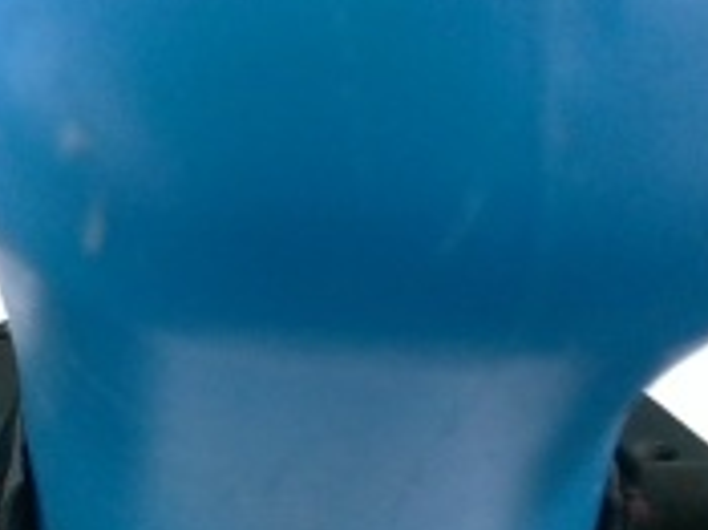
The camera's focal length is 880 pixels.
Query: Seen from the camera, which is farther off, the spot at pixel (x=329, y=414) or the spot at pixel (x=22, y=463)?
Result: the spot at pixel (x=22, y=463)
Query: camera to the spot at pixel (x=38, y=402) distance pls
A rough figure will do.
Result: 61 mm
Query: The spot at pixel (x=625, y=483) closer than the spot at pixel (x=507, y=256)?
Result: no
